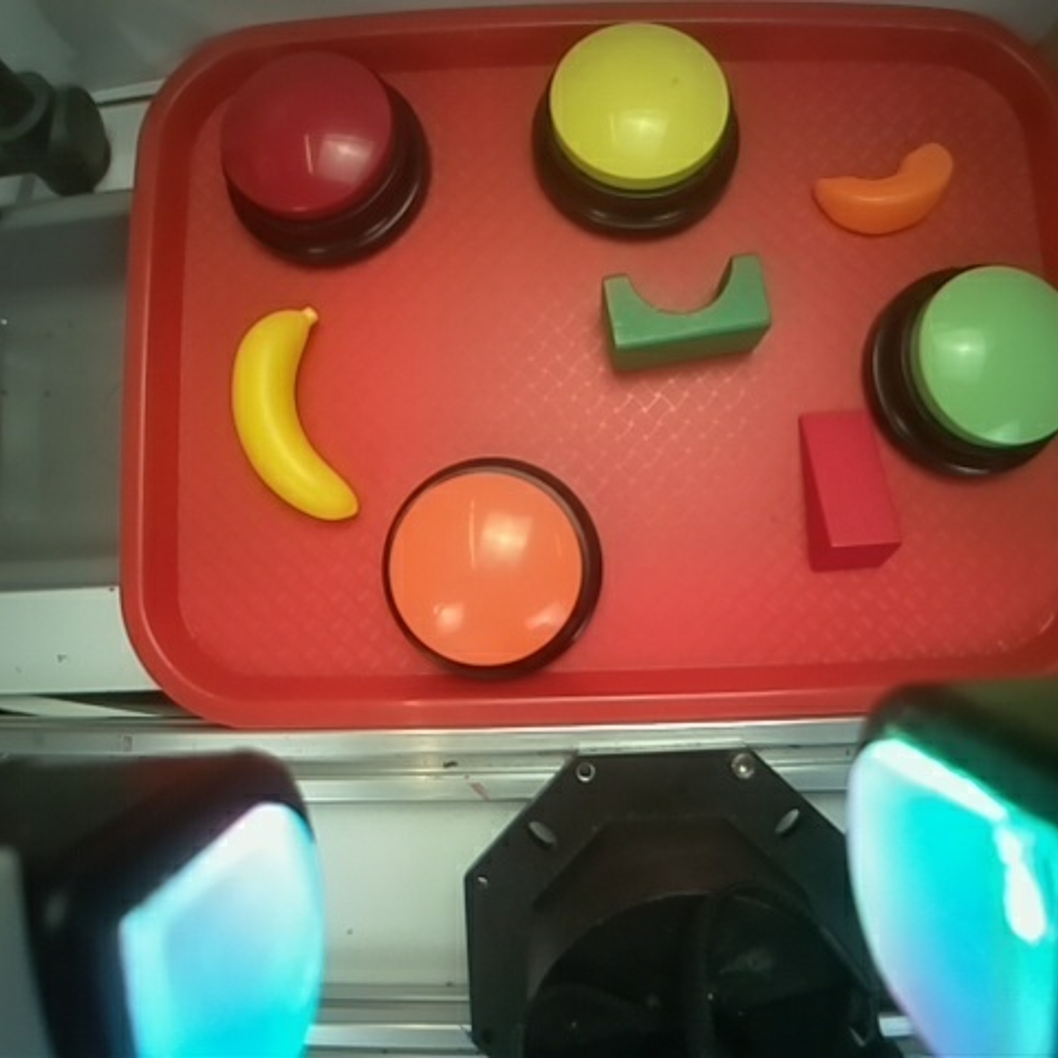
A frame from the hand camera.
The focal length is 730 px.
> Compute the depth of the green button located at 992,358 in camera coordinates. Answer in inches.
10.8 in.
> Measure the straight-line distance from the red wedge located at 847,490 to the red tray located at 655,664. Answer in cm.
10.4 cm.
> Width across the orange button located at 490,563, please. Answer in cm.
7.9 cm.
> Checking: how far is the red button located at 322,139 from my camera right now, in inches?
11.2 in.
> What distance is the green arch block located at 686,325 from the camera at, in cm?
28.6 cm.
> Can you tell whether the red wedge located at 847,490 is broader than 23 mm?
Yes.
